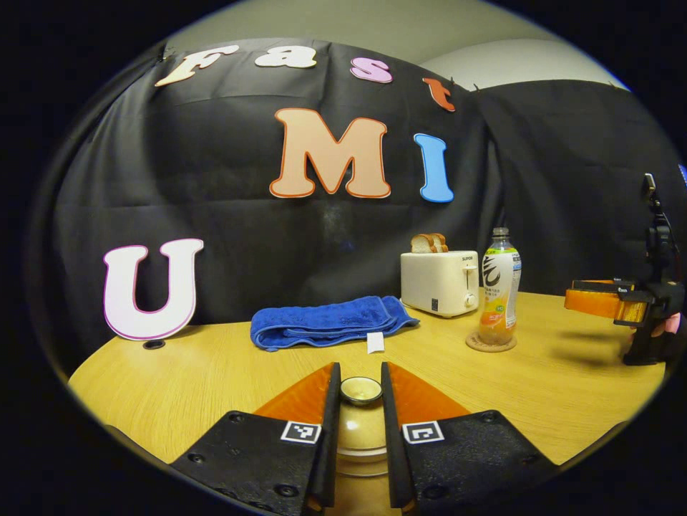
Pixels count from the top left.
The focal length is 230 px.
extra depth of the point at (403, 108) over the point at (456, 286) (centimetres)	21
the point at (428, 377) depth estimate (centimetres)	23
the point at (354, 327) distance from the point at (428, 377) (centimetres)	20
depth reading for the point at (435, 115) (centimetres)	71
